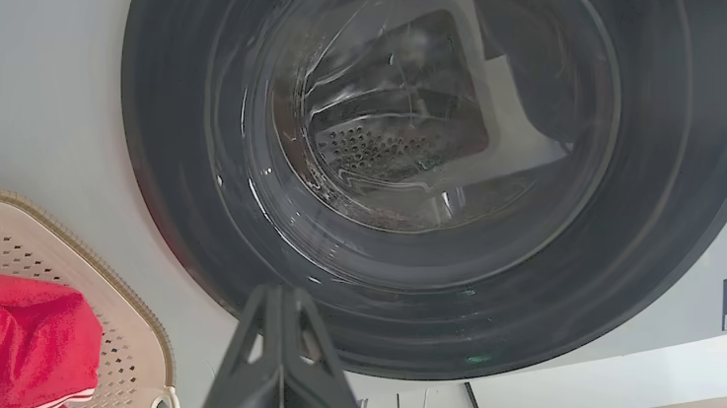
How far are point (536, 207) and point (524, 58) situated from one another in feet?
0.393

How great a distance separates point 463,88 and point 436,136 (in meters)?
0.043

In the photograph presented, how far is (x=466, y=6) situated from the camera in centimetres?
37.8

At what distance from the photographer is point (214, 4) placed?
1.100ft

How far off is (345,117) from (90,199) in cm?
24.0

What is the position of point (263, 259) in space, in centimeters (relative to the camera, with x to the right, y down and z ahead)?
(-9.0, 5.1, 42.7)

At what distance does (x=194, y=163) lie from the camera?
1.247 ft

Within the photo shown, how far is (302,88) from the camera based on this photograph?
0.407 metres

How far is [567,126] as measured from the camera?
1.316 ft

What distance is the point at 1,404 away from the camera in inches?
12.44

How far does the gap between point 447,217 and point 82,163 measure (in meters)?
0.326

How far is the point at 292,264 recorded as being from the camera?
17.52 inches

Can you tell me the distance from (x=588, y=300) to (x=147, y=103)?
383 millimetres

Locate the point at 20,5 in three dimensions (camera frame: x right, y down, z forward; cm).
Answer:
(-26.0, -15.3, 34.5)

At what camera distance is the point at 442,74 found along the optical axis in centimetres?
40.2

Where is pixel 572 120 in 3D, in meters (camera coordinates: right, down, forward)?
(0.155, -0.061, 0.398)

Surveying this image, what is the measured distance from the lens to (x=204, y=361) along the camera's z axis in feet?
1.628

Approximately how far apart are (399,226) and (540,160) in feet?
0.418
